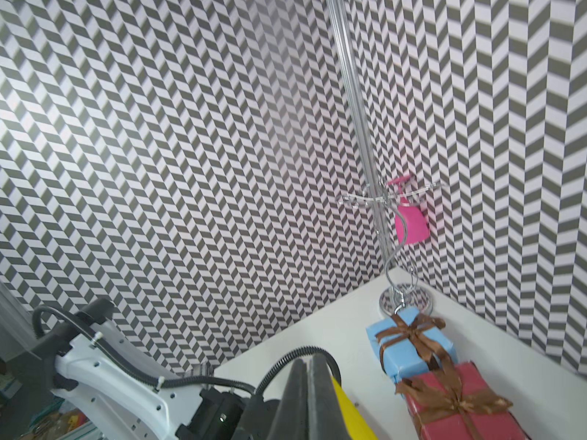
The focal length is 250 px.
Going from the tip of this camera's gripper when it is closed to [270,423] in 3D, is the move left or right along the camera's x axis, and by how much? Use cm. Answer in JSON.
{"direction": "left", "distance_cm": 3.0}

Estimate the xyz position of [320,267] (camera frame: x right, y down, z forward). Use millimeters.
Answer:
(90, 150, 828)

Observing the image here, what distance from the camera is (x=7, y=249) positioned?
54.5cm

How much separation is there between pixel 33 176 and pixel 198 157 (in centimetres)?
35.3

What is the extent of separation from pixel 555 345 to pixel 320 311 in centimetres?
52.3

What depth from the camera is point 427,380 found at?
444 mm

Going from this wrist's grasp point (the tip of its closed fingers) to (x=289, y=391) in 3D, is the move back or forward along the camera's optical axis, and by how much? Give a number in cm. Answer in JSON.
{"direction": "back", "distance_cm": 2.3}

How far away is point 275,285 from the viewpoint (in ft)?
2.585

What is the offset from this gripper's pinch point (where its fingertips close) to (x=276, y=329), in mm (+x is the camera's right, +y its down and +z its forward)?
(-60, 293, 727)

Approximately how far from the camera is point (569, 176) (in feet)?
1.225

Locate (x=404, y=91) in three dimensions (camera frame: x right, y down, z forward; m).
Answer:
(0.257, -0.276, 0.584)

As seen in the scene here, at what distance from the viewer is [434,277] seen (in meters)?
0.719

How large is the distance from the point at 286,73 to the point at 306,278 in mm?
572

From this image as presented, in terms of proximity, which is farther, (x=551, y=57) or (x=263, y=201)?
(x=263, y=201)

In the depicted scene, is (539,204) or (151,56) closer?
(539,204)

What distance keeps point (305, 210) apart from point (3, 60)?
0.732 meters

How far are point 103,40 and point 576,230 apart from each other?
931mm

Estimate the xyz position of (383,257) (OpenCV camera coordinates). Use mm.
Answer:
(323, 128, 887)

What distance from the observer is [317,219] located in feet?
2.592

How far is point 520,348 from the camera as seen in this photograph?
1.714 ft

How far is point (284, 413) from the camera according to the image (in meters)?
0.061

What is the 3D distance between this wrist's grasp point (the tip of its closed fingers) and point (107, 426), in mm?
436

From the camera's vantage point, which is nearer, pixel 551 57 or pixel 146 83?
pixel 551 57

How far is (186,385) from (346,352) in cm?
43.6

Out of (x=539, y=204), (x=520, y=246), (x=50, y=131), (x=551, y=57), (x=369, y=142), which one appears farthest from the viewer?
(x=369, y=142)

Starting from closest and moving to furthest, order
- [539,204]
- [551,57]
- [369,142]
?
[551,57]
[539,204]
[369,142]

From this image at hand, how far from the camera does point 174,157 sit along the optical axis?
618 mm
